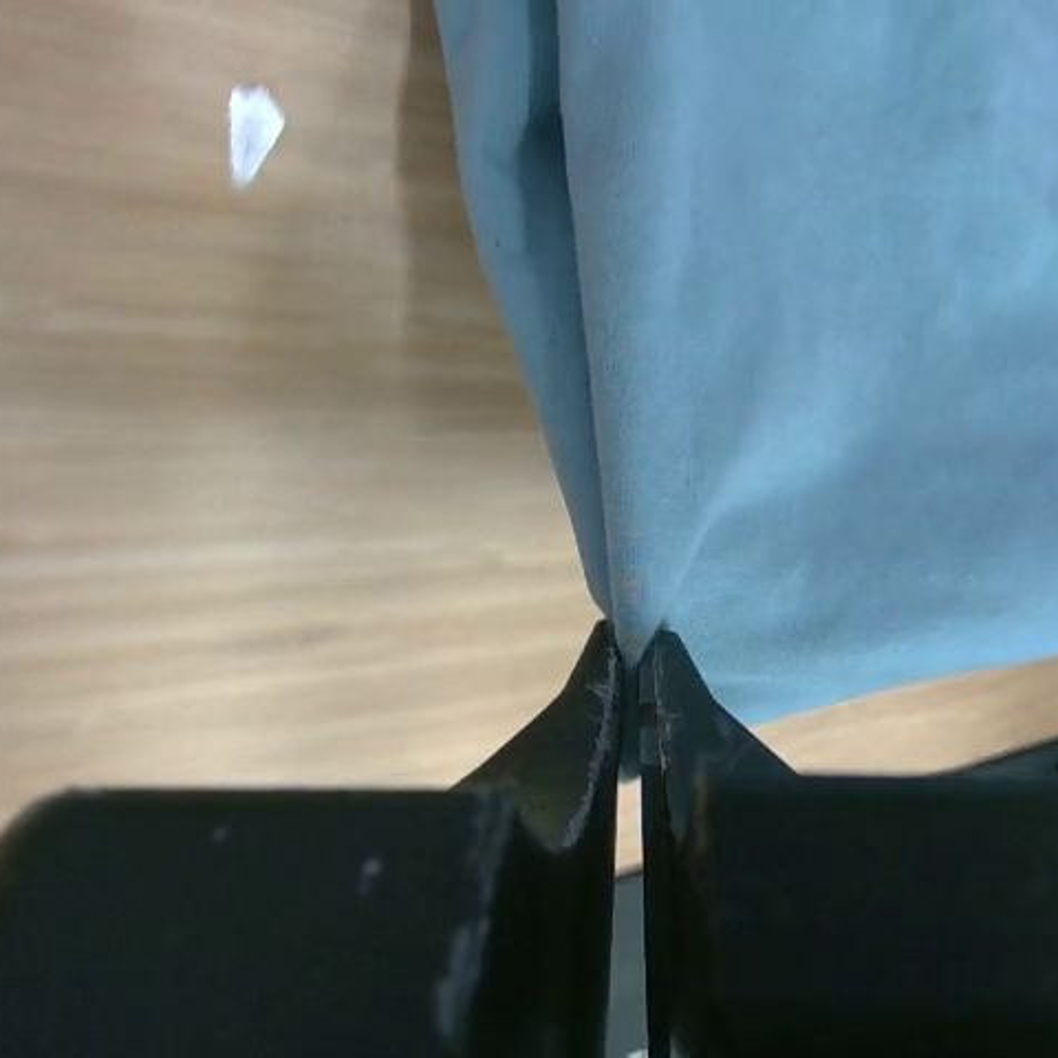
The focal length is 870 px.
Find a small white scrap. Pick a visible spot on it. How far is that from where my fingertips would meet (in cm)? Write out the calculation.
Where the fingertips would meet: at (637, 640), depth ≈ 14.9 cm
Small white scrap: at (252, 128), depth ≈ 15.4 cm
Ahead = object depth - fingertip depth = 15.4 - 14.9 = 0.5 cm
Right of the fingertips ≈ -6.9 cm
Down from the fingertips ≈ -9.1 cm
Distance = sqrt(ahead^2 + right^2 + down^2) = sqrt(0.5^2 + (-6.9)^2 + (-9.1)^2) = 11.4 cm
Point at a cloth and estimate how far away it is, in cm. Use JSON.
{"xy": [898, 331], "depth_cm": 21.8}
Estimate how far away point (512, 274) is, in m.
0.157
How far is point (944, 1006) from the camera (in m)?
0.029
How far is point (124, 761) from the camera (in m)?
0.194
